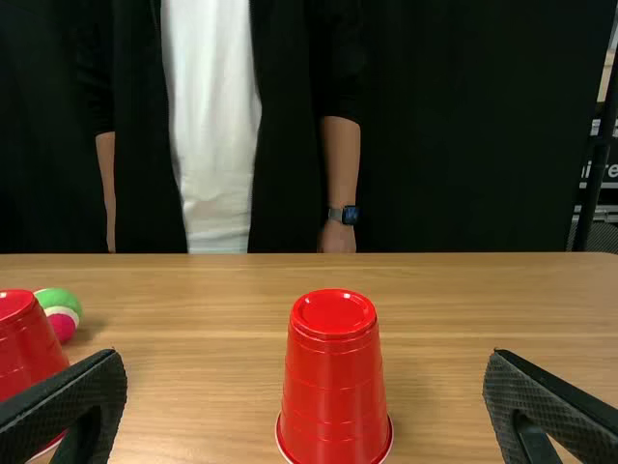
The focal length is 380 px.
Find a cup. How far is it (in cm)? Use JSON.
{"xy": [333, 420], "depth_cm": 24.7}
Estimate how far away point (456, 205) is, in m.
0.834
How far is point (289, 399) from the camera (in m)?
0.264
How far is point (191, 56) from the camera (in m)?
0.588
